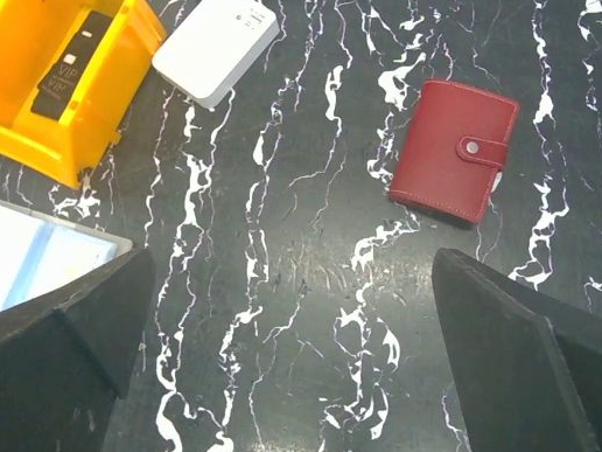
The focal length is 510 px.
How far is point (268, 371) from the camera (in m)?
0.393
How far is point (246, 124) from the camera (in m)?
0.451
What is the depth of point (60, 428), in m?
0.091
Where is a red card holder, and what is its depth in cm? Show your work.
Position in the image: (453, 153)
Edges: (407, 136), (504, 164)
Size in the image = √((504 − 407)² + (164 − 136)²) = 101 px
Actual size ≈ 7.7 cm
Distance from the camera = focal length × actual size / size in the image = 510 × 7.7 / 101 = 38.9 cm
